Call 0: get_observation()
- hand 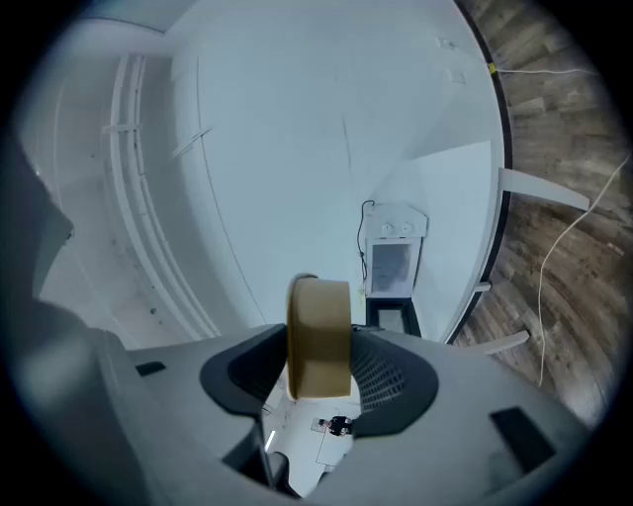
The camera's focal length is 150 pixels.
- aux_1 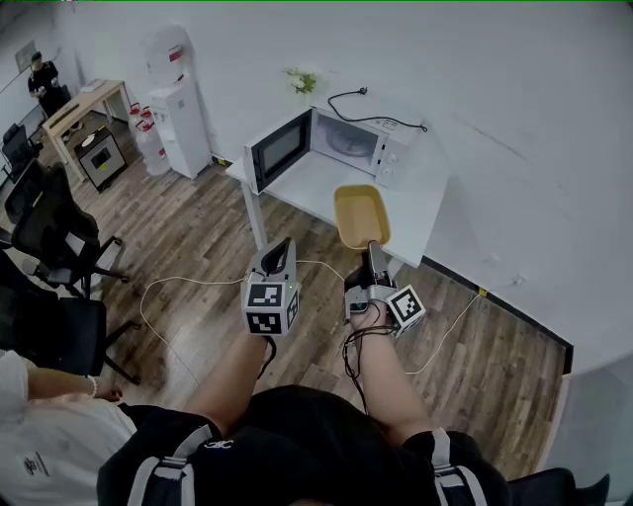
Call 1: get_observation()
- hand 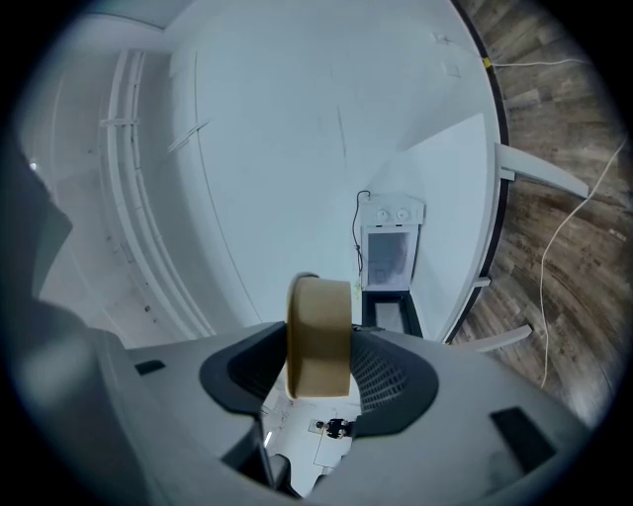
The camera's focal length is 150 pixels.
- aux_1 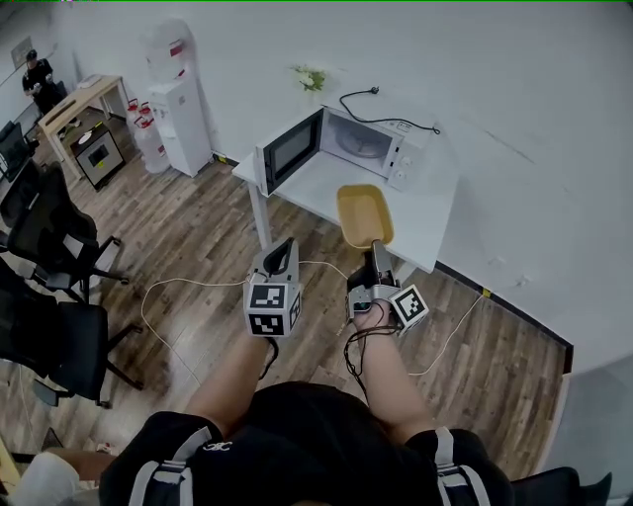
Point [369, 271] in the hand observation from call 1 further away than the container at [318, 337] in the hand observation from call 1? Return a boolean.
true
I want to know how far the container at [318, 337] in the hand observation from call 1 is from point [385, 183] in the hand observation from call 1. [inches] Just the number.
37
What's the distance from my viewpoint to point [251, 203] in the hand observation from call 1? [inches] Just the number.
44
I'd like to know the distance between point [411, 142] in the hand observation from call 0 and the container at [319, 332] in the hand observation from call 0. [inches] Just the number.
41
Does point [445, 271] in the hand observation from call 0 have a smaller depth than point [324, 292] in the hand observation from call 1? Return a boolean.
false
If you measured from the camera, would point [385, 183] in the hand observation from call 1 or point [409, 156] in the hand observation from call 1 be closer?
point [409, 156] in the hand observation from call 1
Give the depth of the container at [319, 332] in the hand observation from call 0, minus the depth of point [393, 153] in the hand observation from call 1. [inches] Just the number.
-24
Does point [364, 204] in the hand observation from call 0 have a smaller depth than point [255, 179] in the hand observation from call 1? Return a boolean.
true
